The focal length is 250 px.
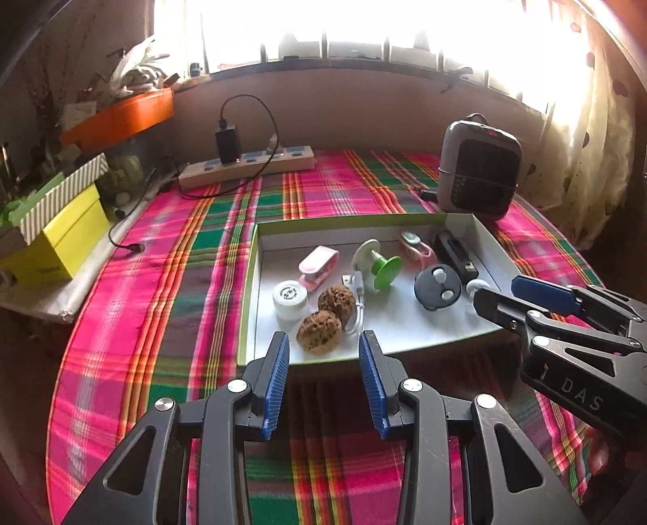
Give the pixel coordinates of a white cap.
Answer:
[290,296]

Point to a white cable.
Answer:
[358, 307]

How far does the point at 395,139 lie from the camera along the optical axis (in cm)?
51.4

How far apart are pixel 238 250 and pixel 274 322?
0.10 m

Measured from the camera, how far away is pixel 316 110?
469mm

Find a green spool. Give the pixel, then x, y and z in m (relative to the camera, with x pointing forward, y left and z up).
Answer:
(382, 269), at (0.193, -0.047, 0.004)

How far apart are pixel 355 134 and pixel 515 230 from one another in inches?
15.80

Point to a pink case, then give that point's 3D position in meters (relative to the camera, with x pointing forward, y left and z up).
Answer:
(318,262), at (0.206, 0.003, 0.010)

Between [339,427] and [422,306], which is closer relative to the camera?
[339,427]

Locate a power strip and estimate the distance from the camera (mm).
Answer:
[246, 165], 393 mm

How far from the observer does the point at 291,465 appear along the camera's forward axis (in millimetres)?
118

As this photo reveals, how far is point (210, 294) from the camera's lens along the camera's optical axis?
217mm

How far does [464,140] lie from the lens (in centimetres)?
23.5

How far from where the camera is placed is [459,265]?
0.682 ft

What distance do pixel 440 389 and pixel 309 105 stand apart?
1.856 feet

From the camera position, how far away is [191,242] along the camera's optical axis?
0.891 feet

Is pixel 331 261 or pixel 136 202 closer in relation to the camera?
pixel 331 261

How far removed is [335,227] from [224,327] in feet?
0.46

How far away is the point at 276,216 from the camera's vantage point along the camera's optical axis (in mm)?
302

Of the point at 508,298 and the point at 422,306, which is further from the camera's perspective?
the point at 422,306

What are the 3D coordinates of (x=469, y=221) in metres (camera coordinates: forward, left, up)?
(0.249, -0.171, 0.062)

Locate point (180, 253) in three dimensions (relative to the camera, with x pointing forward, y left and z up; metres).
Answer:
(0.259, 0.168, 0.026)
